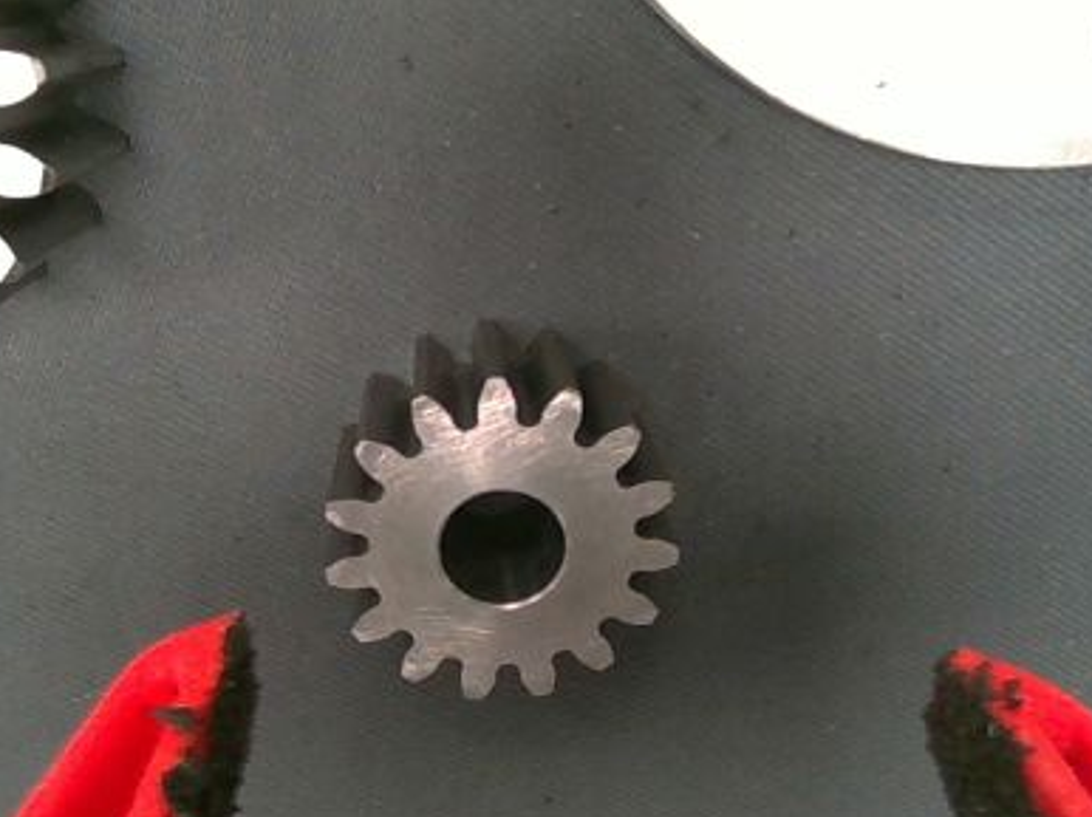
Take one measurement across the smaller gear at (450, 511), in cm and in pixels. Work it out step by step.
True size ≈ 4.1 cm
Endpoints: (326, 517), (668, 502)
Size in the image = sqrt((668 - 326)^2 + (517 - 502)^2) = 342 px
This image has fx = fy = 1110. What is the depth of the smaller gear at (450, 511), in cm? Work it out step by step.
Depth = focal length * true size / size in the image = 1110 * 4.1 / 342 = 13.3 cm
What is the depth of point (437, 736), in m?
0.17
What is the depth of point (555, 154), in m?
0.14
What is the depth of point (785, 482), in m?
0.16
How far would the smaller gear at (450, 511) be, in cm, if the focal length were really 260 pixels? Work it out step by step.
Depth = focal length * true size / size in the image = 260 * 4.1 / 342 = 3.1 cm
